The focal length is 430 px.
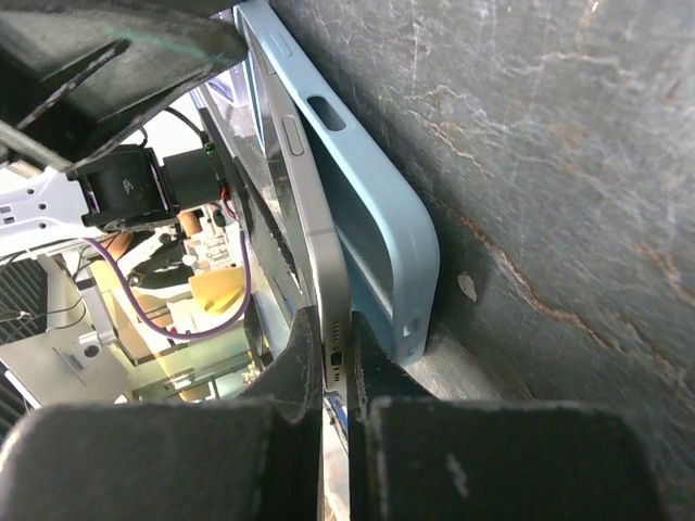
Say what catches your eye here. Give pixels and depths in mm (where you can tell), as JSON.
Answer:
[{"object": "phone", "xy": [313, 233], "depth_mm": 95}, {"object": "case", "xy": [382, 244]}]

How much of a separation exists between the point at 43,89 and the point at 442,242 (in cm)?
14.2

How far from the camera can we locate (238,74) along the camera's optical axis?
9.51 inches

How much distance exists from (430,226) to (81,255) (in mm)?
897

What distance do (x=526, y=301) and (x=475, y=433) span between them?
0.06 meters

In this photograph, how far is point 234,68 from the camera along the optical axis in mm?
241

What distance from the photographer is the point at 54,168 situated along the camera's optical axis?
0.16m

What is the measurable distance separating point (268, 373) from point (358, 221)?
7.1cm

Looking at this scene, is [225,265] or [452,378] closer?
[452,378]

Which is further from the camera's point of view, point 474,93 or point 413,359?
point 413,359

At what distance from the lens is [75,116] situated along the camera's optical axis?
0.15m

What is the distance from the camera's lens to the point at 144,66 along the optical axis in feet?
0.46

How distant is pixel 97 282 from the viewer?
2.797 feet

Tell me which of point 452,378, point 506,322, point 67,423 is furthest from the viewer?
point 452,378

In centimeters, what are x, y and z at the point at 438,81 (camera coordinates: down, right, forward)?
(-3.7, 1.9, 8.7)

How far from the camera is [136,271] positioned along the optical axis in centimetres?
148.9

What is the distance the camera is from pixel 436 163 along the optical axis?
0.10 m

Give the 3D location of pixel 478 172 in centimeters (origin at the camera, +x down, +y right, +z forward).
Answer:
(-1.8, 2.7, 8.5)
